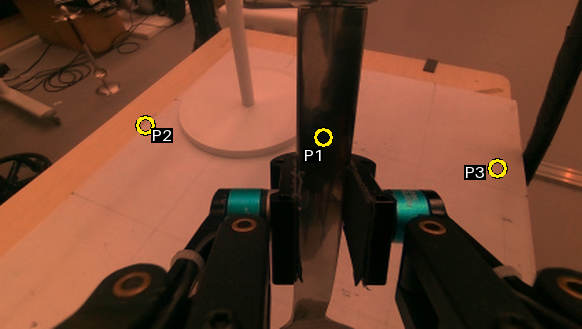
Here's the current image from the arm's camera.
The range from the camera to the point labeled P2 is forty-four centimetres.
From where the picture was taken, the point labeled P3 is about thirty-eight centimetres away.
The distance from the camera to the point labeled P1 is nine centimetres.
